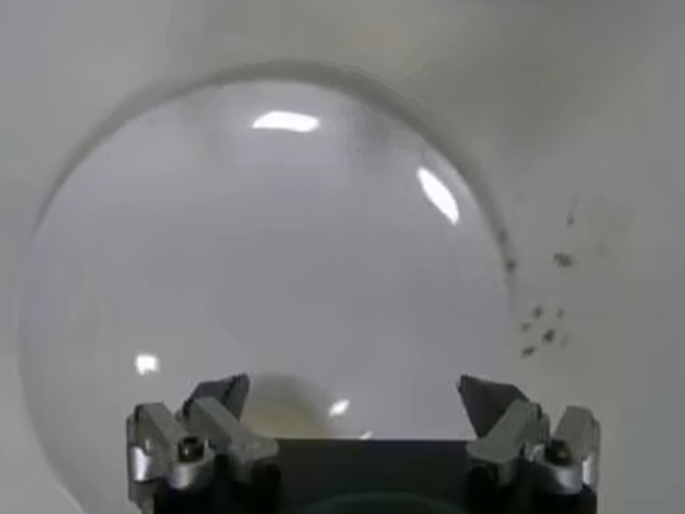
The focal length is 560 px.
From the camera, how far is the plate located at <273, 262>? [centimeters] approximately 37.3 cm
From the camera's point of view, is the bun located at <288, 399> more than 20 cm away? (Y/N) Y
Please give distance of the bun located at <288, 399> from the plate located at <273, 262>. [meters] approximately 0.094 m
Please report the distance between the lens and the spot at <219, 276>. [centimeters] approximately 36.7 cm
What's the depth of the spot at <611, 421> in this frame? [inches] approximately 16.7 in
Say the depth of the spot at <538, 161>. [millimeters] approximately 409 mm
